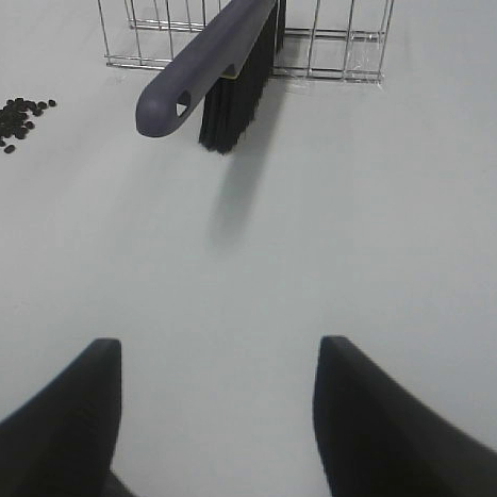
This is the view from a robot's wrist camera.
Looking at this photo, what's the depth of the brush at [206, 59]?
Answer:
35.9 cm
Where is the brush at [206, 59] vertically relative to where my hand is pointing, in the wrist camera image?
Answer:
Up 5.6 cm
